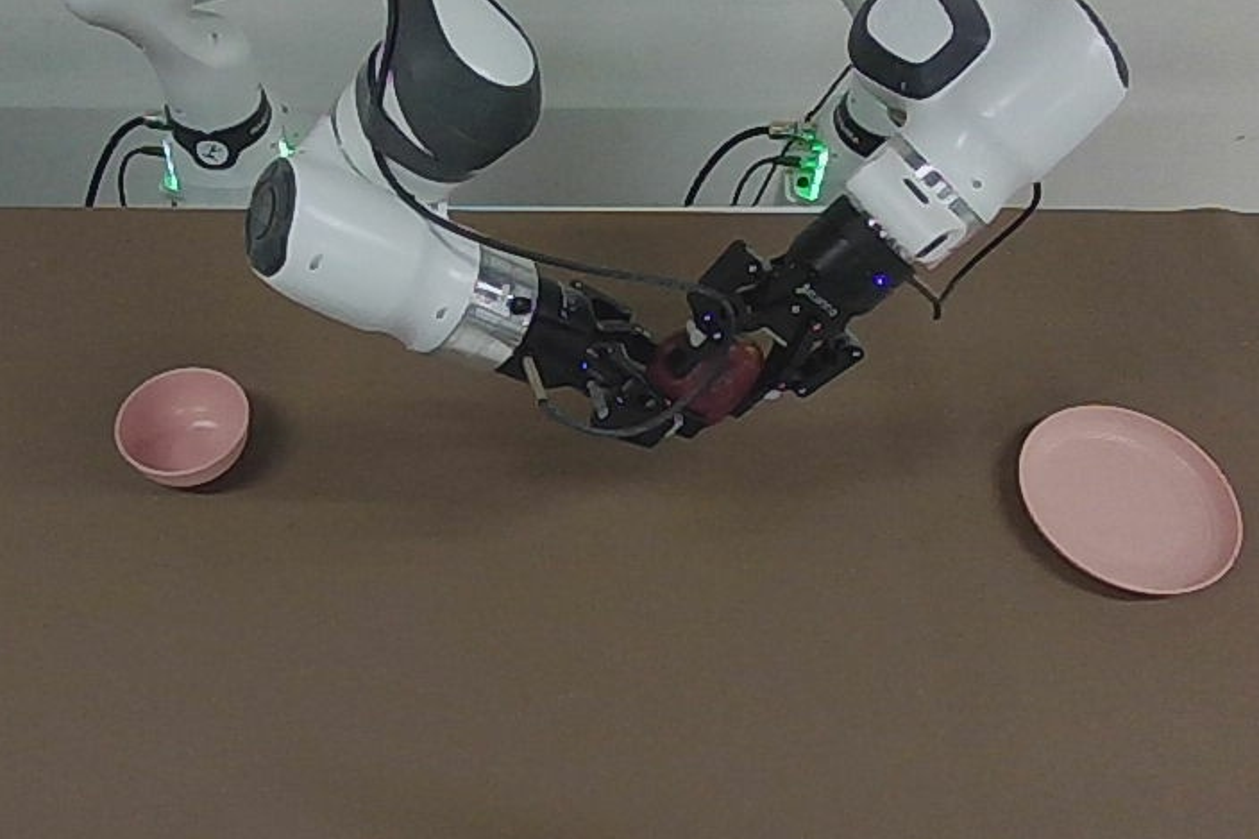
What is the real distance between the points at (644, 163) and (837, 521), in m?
1.17
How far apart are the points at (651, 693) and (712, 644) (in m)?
0.07
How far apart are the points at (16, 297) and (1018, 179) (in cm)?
96.3
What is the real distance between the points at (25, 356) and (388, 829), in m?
0.61
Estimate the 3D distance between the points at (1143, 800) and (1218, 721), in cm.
10.6
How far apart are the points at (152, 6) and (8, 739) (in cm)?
72.1
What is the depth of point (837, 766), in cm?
87.5
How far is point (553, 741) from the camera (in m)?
0.88
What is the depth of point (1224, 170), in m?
2.05
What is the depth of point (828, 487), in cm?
102.9
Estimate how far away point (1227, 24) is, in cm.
181.1
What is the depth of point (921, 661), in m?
0.93
